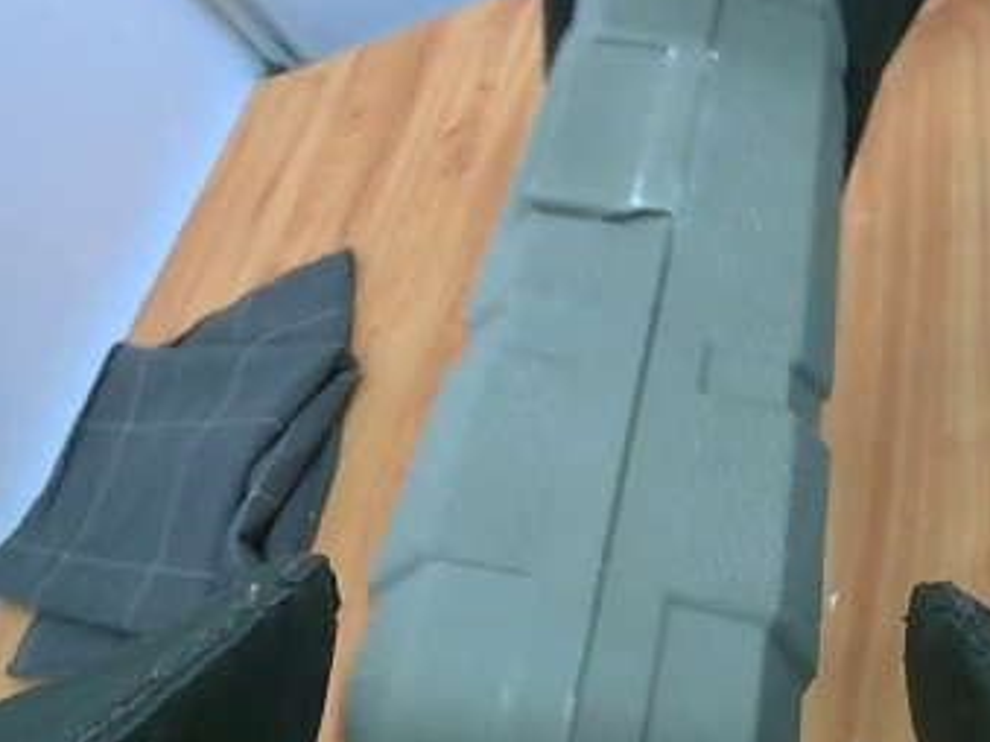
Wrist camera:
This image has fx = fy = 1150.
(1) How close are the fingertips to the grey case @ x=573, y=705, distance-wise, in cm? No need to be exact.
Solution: 4
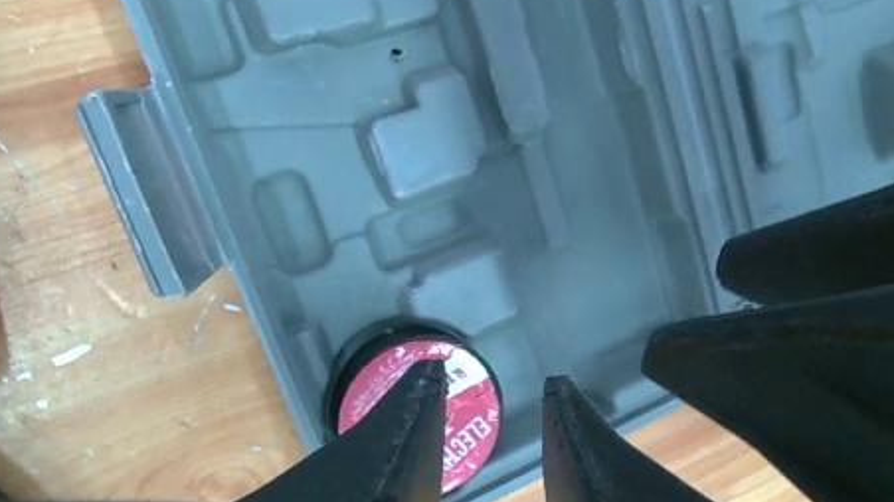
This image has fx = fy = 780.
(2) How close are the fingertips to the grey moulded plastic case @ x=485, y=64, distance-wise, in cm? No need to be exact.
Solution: 9
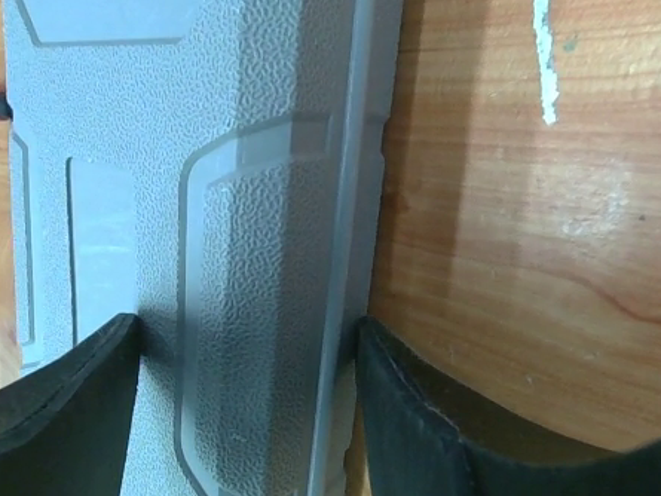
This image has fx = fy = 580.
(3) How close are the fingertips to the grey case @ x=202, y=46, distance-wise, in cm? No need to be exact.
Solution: 7
